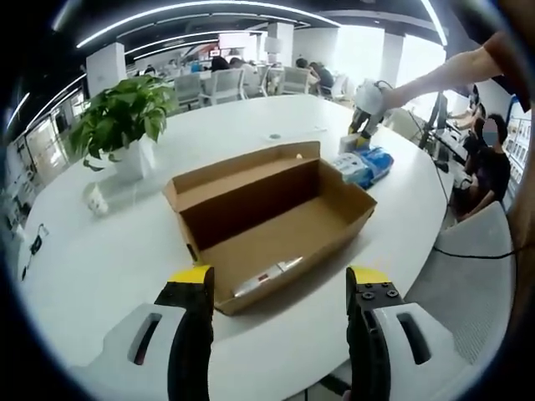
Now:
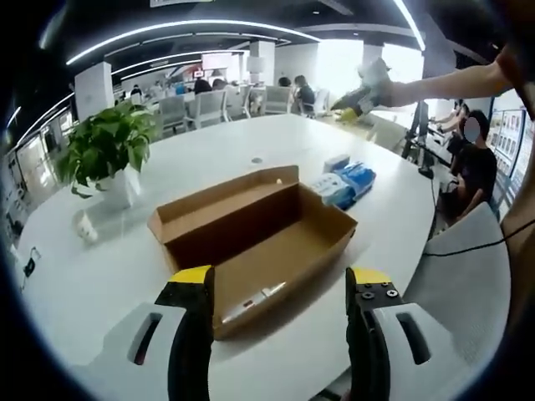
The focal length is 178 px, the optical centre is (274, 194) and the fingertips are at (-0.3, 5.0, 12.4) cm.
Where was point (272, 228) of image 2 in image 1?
[290, 202]
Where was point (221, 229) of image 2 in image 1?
[238, 200]
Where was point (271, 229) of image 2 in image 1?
[289, 203]
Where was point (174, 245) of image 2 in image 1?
[189, 214]
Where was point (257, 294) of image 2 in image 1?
[273, 268]
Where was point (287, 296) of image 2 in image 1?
[304, 271]
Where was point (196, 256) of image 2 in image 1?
[211, 226]
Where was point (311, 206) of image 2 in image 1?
[331, 183]
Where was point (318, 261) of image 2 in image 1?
[335, 238]
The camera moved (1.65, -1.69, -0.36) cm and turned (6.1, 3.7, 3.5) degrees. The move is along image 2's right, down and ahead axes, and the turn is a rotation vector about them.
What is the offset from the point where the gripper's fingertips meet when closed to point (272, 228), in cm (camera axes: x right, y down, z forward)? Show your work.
Match in image 1: (290, 202)
Lens distortion: small
With the camera's turn undone = (290, 202) rotated by (-6.1, -3.7, -3.5) degrees = (280, 220)
Disparity in x = 280 - 272 = 8 px, too small to triangulate
Depth ≈ 37.7 cm
Right of the camera ≈ -0.6 cm
Down from the camera ≈ 7.3 cm
From the fingertips = (right, down, depth) - fingertips = (-0.6, 7.3, 37.7) - (-0.3, 5.0, 12.4) = (-0.3, 2.3, 25.3) cm
Would the fingertips close on that exact spot? no
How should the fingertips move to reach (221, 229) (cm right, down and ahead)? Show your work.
Match in image 1: (238, 200)
Lens distortion: small
With the camera's turn undone = (238, 200) rotated by (-6.1, -3.7, -3.5) degrees = (226, 222)
Disparity in y = 222 - 229 = -7 px, too small to triangulate
Depth ≈ 29.5 cm
Right of the camera ≈ -9.4 cm
Down from the camera ≈ 6.0 cm
From the fingertips = (right, down, depth) - fingertips = (-9.4, 6.0, 29.5) - (-0.3, 5.0, 12.4) = (-9.1, 1.0, 17.1) cm
Would the fingertips close on that exact spot? no
